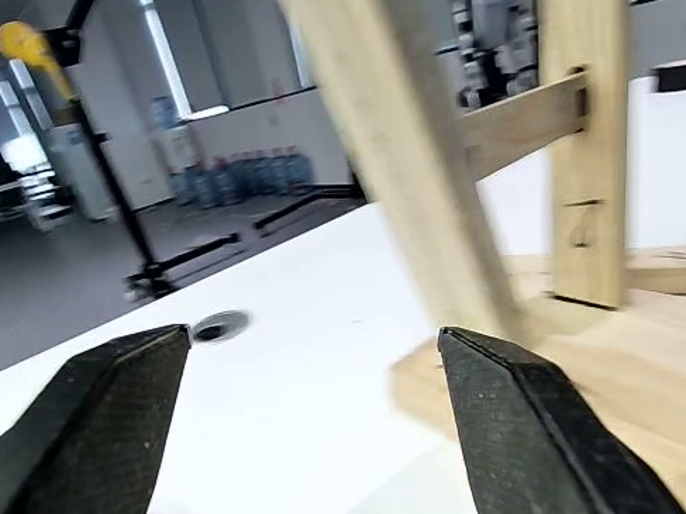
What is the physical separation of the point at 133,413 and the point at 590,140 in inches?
9.40

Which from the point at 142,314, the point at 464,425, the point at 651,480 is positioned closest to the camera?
the point at 651,480

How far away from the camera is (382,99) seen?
149 millimetres

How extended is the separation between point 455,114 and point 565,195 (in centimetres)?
12.7

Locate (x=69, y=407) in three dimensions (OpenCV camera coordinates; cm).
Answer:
(-3.9, 2.1, 5.7)

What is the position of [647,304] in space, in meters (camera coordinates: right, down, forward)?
(0.171, 0.028, 0.248)

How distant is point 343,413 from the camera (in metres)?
0.239

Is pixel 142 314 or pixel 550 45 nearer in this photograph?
pixel 550 45

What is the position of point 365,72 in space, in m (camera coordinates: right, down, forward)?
(0.007, -0.060, 0.149)

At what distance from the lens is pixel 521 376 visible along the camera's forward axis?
6.8cm

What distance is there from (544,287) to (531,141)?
0.410 feet

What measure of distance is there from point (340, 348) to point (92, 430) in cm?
25.2

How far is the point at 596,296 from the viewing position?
0.252 metres

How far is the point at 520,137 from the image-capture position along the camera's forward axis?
0.195m

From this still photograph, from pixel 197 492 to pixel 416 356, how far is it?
135 millimetres

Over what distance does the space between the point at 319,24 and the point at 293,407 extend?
0.646 ft

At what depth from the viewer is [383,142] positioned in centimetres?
15.7

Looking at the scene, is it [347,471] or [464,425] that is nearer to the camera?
[464,425]

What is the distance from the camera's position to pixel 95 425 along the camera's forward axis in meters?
0.058

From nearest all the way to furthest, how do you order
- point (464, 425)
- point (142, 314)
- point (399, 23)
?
point (464, 425)
point (399, 23)
point (142, 314)

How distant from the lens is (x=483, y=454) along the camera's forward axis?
7.5 cm

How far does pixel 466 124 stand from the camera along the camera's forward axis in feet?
0.571
